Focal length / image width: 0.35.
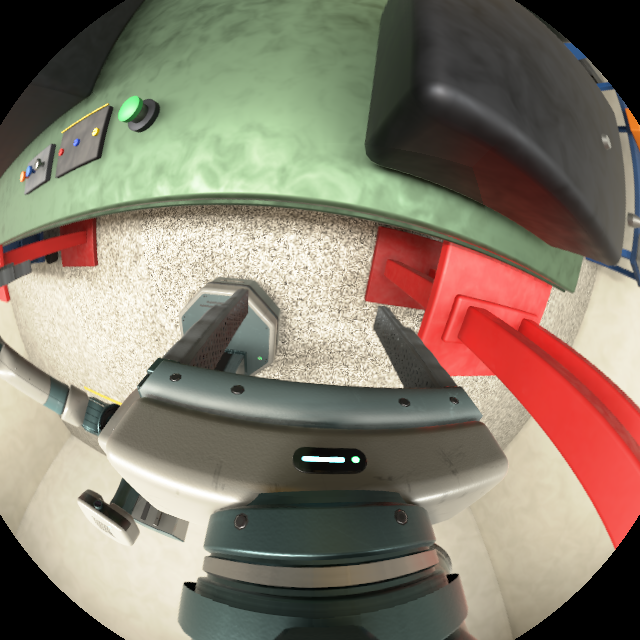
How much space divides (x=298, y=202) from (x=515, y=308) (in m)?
0.719

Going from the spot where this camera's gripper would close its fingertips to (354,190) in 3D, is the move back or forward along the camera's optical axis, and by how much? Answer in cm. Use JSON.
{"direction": "forward", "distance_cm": 12.0}

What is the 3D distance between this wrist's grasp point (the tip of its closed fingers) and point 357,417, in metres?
0.149

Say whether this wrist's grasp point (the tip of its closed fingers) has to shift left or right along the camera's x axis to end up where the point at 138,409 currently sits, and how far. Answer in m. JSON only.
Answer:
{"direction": "left", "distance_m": 0.048}

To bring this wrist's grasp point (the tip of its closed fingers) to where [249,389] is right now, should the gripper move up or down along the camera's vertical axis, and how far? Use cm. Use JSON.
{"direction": "down", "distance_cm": 3.3}

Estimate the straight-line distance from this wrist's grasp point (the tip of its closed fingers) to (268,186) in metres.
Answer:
0.250

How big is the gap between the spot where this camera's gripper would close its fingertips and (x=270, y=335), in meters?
0.935

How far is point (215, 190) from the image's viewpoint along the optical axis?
31.5 cm

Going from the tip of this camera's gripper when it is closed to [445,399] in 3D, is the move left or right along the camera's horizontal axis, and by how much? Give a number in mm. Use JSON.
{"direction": "right", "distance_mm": 57}

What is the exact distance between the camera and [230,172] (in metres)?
0.304

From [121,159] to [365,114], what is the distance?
49.6 centimetres

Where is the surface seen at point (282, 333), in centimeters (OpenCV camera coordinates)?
(-23.4, 8.4, 139.5)

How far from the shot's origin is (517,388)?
1.024 feet

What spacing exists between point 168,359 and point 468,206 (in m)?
0.498

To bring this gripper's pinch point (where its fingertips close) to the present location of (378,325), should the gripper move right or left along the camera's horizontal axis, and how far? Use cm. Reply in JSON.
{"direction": "right", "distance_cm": 6.0}

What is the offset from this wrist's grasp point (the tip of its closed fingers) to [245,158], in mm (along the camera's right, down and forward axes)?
(-118, -260, 88)

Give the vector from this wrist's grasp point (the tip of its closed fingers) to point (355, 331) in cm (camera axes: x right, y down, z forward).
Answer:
(23.0, 8.3, 120.0)

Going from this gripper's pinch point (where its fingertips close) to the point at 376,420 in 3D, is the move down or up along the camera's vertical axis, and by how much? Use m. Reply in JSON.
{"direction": "down", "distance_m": 0.042}

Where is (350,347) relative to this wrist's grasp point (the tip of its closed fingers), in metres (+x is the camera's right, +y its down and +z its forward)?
(0.205, 0.189, 1.248)

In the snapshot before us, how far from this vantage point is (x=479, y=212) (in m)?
0.338
